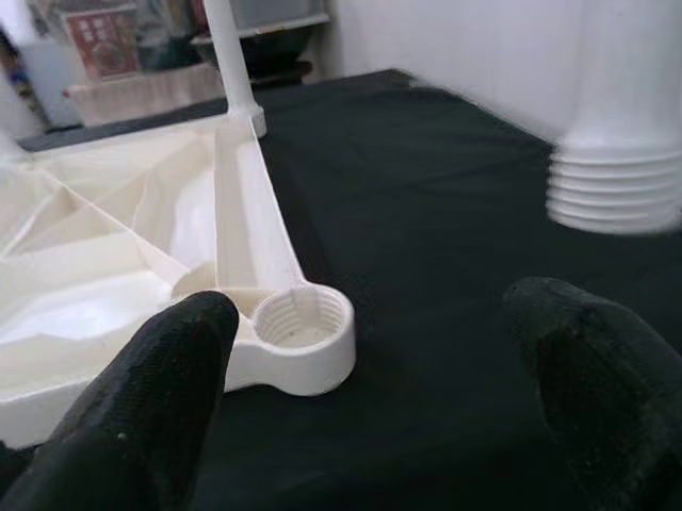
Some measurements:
Which is closest to the camera between the point at x=198, y=55 and the point at x=544, y=367?
=> point at x=544, y=367
How long would a straight line from the point at x=45, y=293 to the point at x=544, y=367 be in centimetres? Round it. Leave out the unit.
=> 33
I need to know if the point at x=595, y=330 is closer than 9.2 cm to the camera. Answer yes or no.
=> yes
Which would the camera see as farther away: the point at x=117, y=359 or the point at x=443, y=402?
=> point at x=443, y=402
what depth is the point at x=45, y=293 at
Report lengths in centimetres. Round it. Leave out the unit.
=> 30
